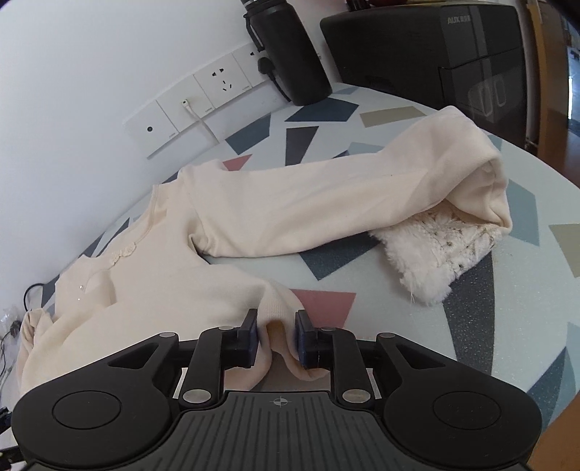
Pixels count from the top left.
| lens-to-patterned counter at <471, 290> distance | 0.142m |
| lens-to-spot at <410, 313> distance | 0.155m |
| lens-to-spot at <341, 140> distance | 0.317m |
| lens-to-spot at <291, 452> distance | 0.041m |
